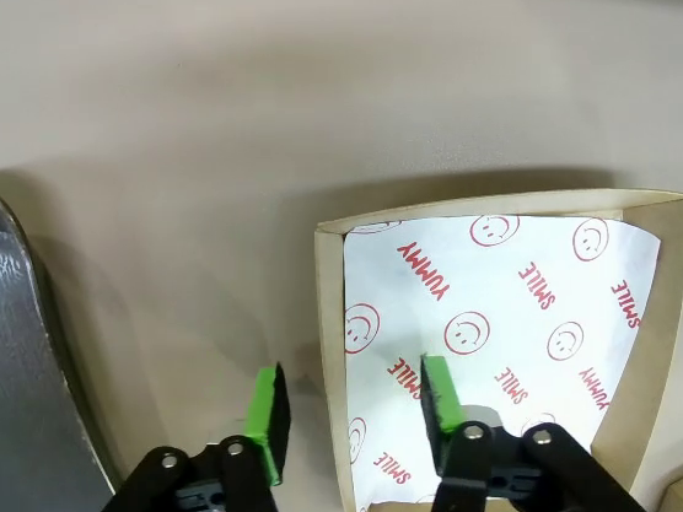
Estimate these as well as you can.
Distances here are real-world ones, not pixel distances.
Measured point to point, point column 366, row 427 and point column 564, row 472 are 9.8 cm apart.
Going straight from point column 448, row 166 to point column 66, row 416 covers 19.0 cm.
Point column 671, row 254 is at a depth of 13.8 cm.
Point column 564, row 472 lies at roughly 8.0 cm from the camera.
